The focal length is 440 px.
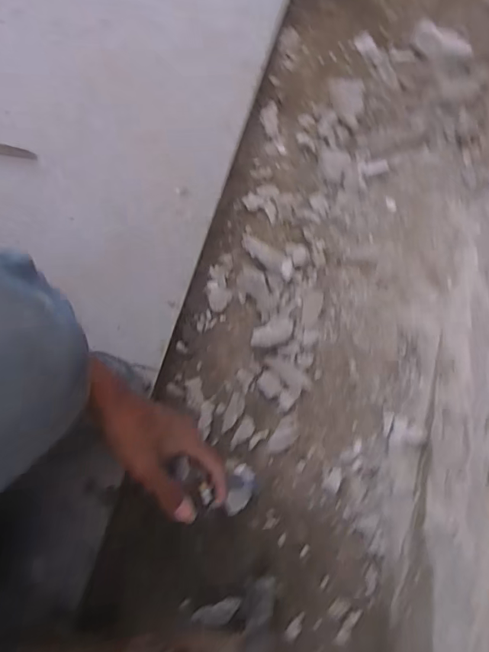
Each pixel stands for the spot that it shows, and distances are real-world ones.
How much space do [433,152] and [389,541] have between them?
0.548m

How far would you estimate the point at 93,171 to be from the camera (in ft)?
2.086

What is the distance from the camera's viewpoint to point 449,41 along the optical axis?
0.645 metres

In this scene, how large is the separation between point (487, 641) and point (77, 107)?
0.821 metres

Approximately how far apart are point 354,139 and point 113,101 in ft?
1.291

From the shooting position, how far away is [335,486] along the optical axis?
0.577m

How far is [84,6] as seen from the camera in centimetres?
68.6

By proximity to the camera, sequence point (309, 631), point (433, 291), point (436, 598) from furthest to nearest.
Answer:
point (433, 291), point (309, 631), point (436, 598)

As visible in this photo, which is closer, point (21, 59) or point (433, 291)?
point (433, 291)

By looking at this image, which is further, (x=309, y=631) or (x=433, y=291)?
(x=433, y=291)

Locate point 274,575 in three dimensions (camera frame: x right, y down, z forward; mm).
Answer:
(37, 284, 562)

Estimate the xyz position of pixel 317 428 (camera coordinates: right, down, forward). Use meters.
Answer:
(0.096, 0.126, 0.590)

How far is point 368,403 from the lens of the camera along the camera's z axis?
59.4 centimetres

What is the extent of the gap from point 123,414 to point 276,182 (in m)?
0.421

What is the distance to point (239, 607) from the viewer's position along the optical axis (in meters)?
0.569

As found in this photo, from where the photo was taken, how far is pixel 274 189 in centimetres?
65.8

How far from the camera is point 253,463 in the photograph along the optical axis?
1.927 feet

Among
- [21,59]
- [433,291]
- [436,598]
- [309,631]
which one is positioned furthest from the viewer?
[21,59]

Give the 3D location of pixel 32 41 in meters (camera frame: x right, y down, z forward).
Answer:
(-0.355, -0.480, 0.682)

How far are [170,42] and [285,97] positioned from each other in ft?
0.720

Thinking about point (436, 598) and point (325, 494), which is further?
point (325, 494)

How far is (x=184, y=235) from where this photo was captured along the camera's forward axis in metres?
0.610

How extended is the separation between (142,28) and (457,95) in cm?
54.1
